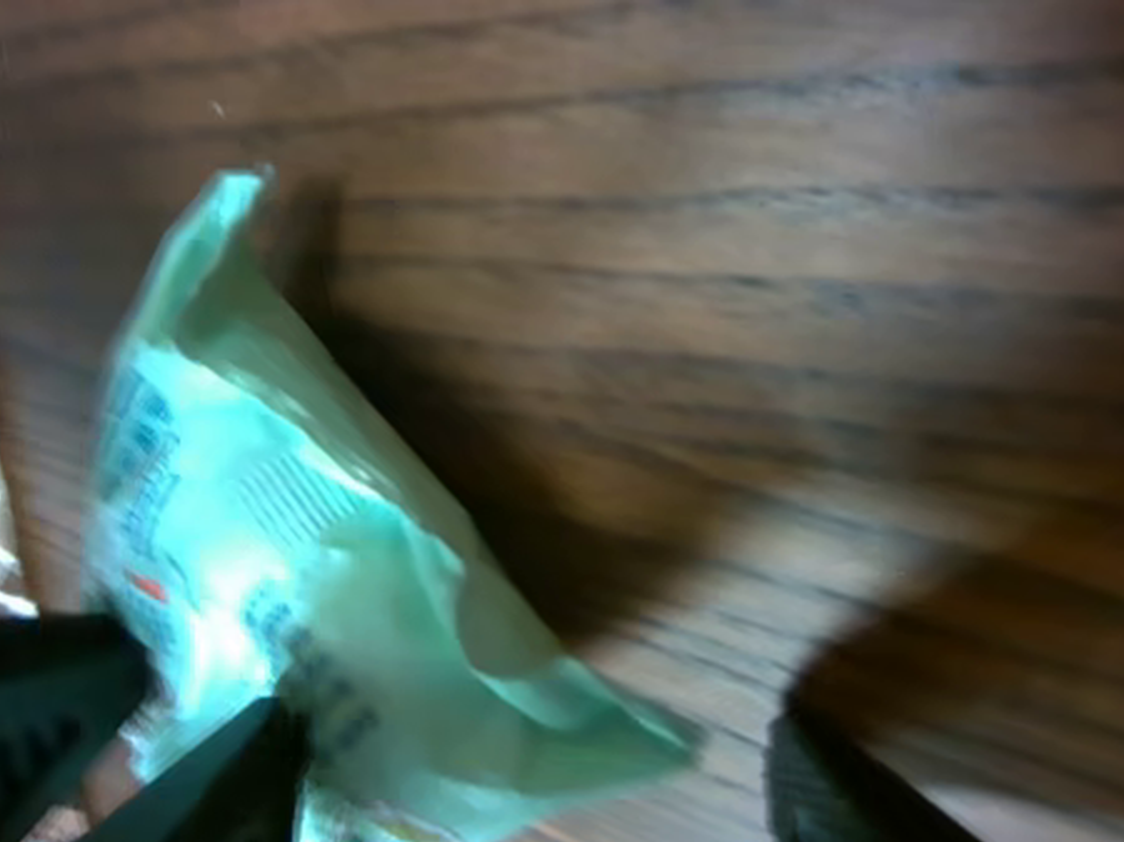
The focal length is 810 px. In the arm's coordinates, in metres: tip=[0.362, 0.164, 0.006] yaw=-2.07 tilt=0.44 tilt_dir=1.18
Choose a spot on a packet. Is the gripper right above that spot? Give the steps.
Packet: pixel (295, 570)
Where the gripper would land: (550, 743)
Error right in the picture ≈ -0.025 m
Error up in the picture ≈ 0.023 m
Picture right, in the arm's axes = (cos(yaw), sin(yaw)) = (cos(-2.07), sin(-2.07)) = (-0.479, -0.878)
Picture up, in the arm's axes = (-sin(yaw), cos(yaw)) = (0.878, -0.479)
Move = error right × picture right + error up × picture up = -0.025 × (-0.479, -0.878) + 0.023 × (0.878, -0.479) = (0.032, 0.011) m
Target = tip + move = (0.362, 0.164) + (0.032, 0.011) = (0.394, 0.175) m
Length of the move = √(0.032² + 0.011²) = 0.034 m
Lined up (within 0.02 m)? 0.034 ≥ 0.02, so no
